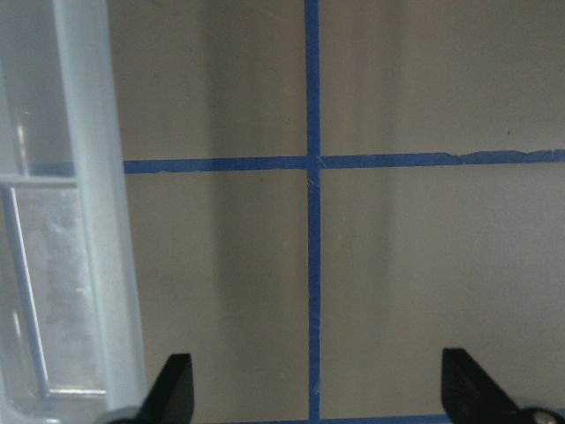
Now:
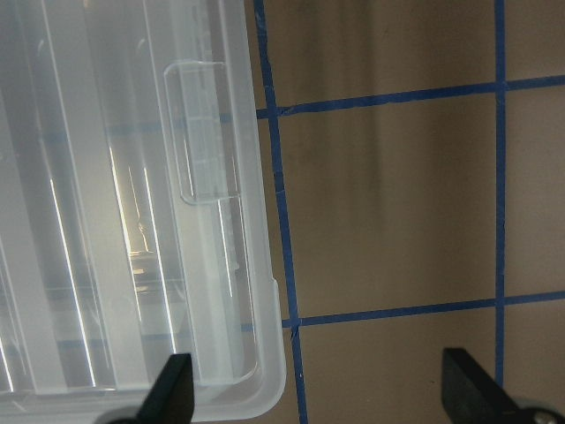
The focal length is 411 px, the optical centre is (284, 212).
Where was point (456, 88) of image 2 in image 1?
[255, 160]
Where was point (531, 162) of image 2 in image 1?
[354, 261]
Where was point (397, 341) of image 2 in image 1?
out of view
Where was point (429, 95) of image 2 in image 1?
[218, 166]
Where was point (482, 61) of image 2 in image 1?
[289, 126]
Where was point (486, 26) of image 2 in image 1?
[295, 81]
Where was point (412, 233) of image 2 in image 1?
[202, 336]
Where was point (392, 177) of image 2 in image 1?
[172, 265]
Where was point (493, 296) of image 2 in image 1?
[307, 416]
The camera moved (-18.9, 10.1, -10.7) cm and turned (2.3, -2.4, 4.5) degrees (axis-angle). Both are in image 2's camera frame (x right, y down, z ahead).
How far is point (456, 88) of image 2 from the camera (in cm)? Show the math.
In image 1: (255, 160)
Lens distortion: small
With the camera's turn undone = (255, 160) rotated by (-2.3, 2.4, -4.5) degrees = (269, 179)
Parallax in x = 269 - 456 = -187 px
Pixels from centre = 269 - 284 = -15 px
Depth = (focal length * move right - pixels from centre * move ahead) / parallax = (411 * (-18.9) - (-15) * (-10.7)) / (-187) = (-7767.9 - 160.5) / (-187) = -7928.4 / (-187) = 42.4 cm
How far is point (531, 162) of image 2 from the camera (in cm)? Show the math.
In image 1: (354, 261)
Lens distortion: small
With the camera's turn undone = (354, 261) rotated by (-2.3, 2.4, -4.5) degrees = (377, 272)
Parallax in x = 377 - 531 = -154 px
Pixels from centre = 377 - 284 = 93 px
Depth = (focal length * move right - pixels from centre * move ahead) / parallax = (411 * (-18.9) - 93 * (-10.7)) / (-154) = (-7767.9 - (-995.1)) / (-154) = -6772.8 / (-154) = 44.0 cm
